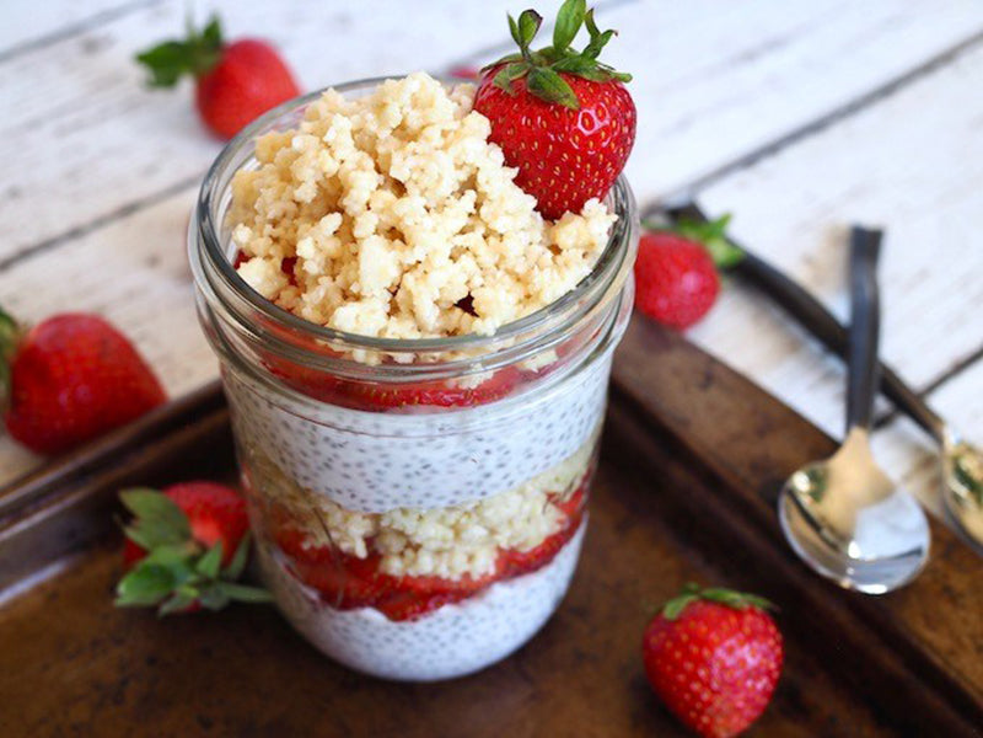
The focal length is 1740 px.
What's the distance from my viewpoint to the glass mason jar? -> Its depth is about 32.6 centimetres.
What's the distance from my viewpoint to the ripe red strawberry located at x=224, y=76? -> Its depth is about 52.1 centimetres.
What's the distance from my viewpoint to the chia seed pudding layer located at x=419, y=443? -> Its depth is about 32.4 centimetres.
